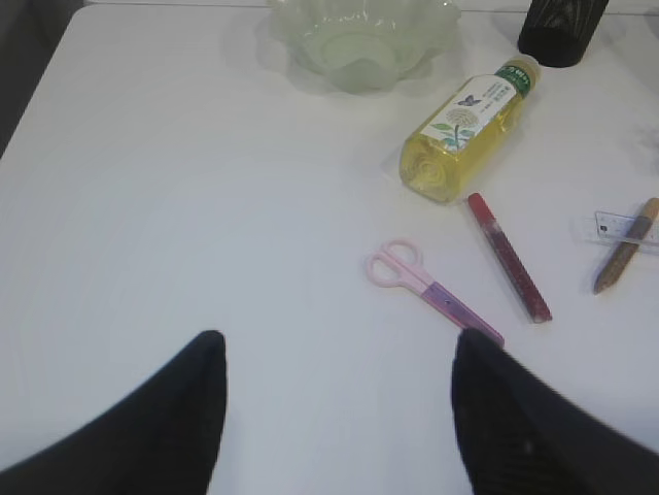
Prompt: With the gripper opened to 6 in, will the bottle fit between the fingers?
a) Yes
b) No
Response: a)

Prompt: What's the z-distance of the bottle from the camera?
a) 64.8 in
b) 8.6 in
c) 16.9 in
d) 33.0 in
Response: c)

